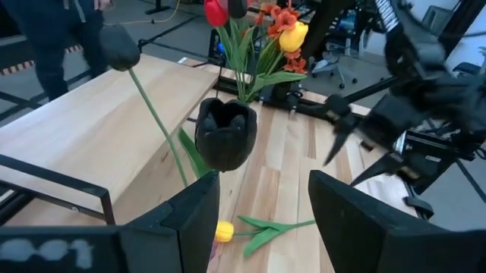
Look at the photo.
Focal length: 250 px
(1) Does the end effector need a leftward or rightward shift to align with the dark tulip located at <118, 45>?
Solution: Left.
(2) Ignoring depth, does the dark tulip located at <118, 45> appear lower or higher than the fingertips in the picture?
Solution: Higher.
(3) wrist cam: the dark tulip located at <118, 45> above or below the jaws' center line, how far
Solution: 6 centimeters up.
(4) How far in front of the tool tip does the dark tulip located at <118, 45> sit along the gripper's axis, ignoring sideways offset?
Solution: 17 centimeters.
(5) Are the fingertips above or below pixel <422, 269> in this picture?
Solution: Above.
